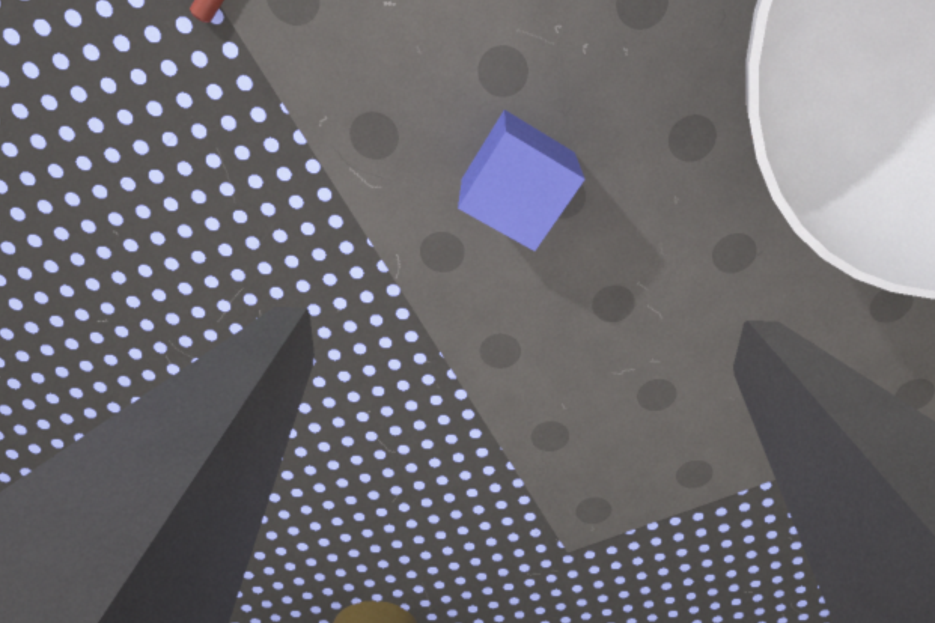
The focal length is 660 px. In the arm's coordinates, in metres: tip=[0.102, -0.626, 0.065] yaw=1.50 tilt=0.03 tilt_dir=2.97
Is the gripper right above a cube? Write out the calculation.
Cube: at (520, 181)
Going straight down, the gripper lands at: (515, 193)
Gap right in the image ~ 0.002 m
Gap up in the image ~ 0.004 m
Image right, in the arm's axes = (cos(yaw), sin(yaw)) = (cos(1.50), sin(1.50)) = (0.071, 0.997)
Image up, in the arm's axes = (-sin(yaw), cos(yaw)) = (-0.997, 0.071)
Move = gap right * image right + gap up * image up = 0.002 * (0.071, 0.997) + 0.004 * (-0.997, 0.071) = (-0.004, 0.002) m
Target = tip + move = (0.102, -0.626) + (-0.004, 0.002) = (0.098, -0.624) m
Length of the move = sqrt((-0.004)**2 + 0.002**2) = 0.004 m
Lined up (within 0.02 m)? 0.004 < 0.02, so yes
